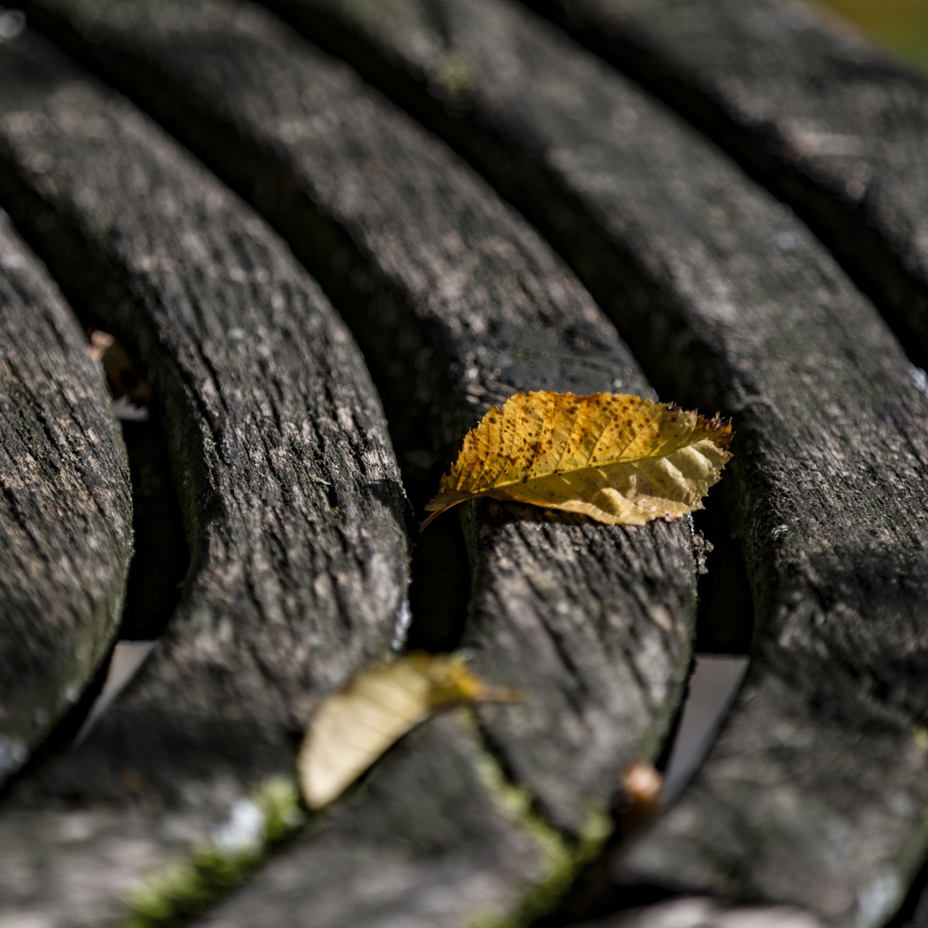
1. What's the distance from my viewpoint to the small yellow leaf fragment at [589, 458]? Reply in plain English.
The depth is 0.301 m.
